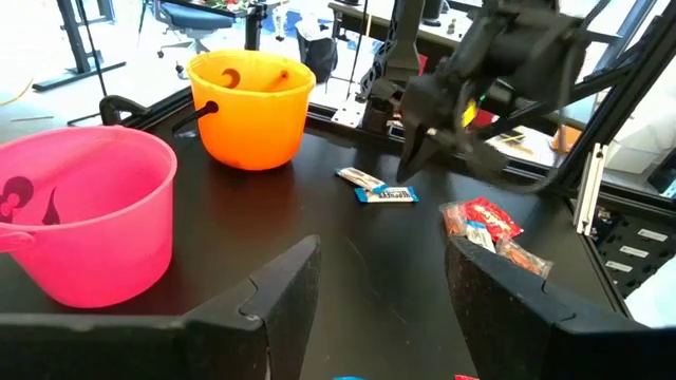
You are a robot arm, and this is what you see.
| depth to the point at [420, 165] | 42 centimetres |
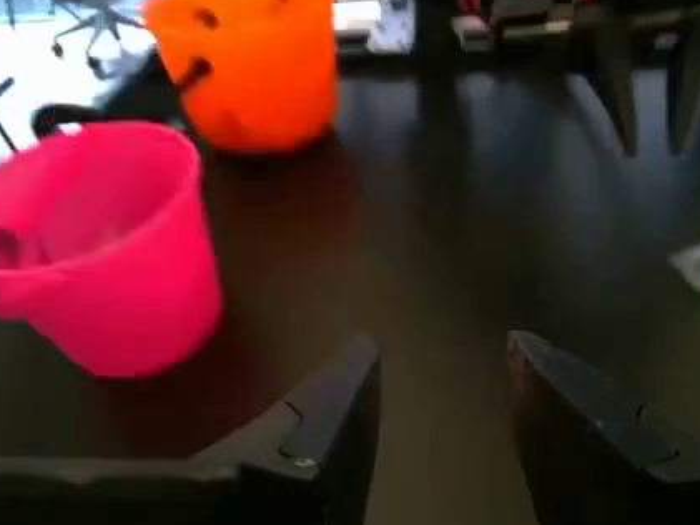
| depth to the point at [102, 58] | 304 centimetres |
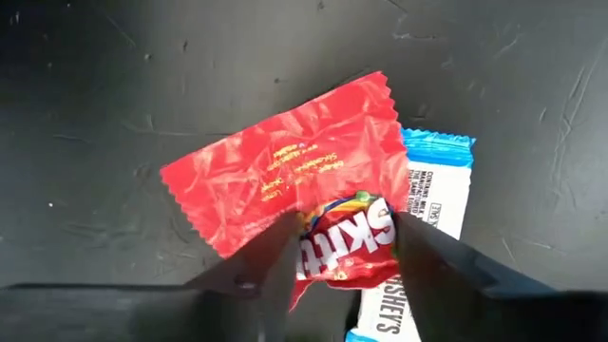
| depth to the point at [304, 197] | 10 centimetres |
